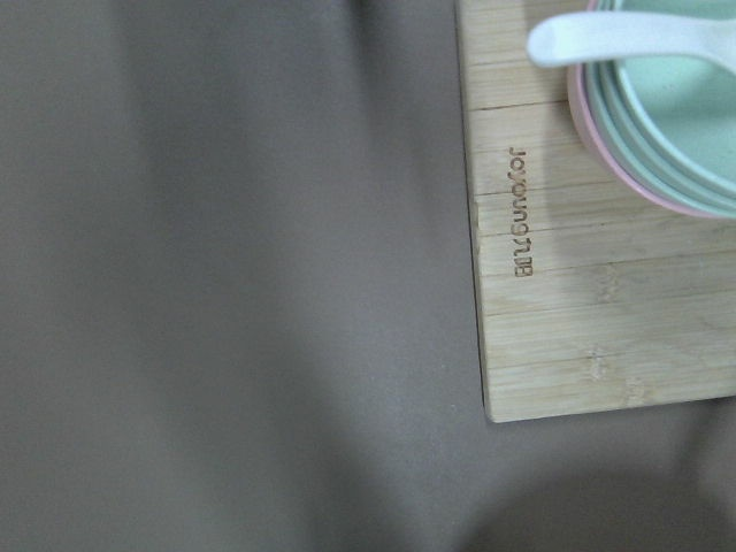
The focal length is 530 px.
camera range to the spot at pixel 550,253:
12 in
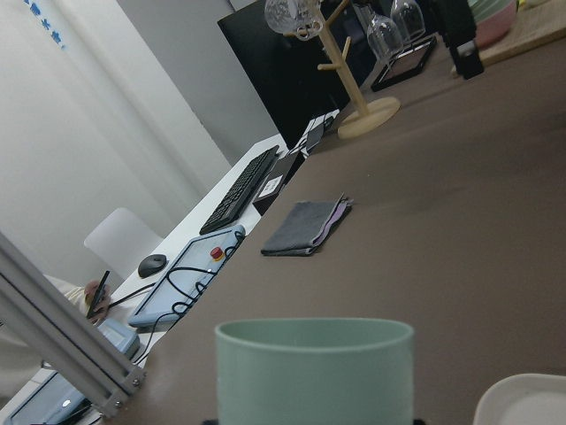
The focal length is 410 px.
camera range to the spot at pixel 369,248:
21 in
